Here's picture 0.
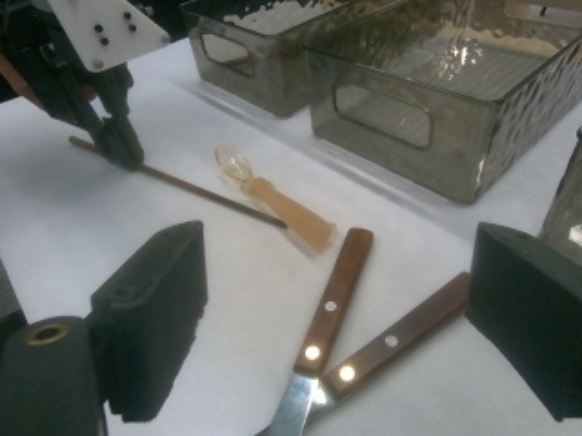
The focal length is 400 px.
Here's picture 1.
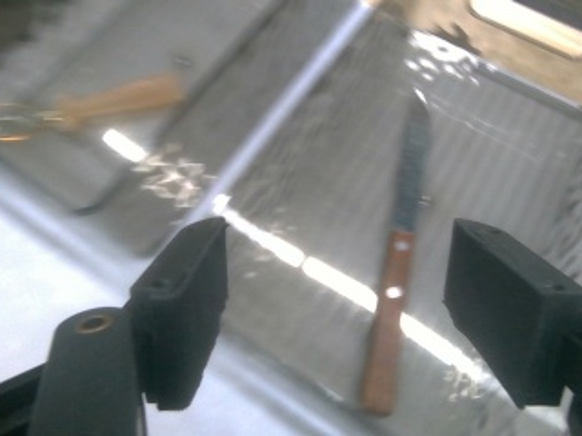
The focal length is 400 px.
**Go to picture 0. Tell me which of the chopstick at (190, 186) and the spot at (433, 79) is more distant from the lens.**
The spot at (433, 79).

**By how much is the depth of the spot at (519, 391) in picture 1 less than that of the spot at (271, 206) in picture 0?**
20.6 cm.

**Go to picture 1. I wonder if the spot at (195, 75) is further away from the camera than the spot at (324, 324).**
Yes.

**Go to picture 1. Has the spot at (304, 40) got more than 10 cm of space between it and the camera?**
Yes.

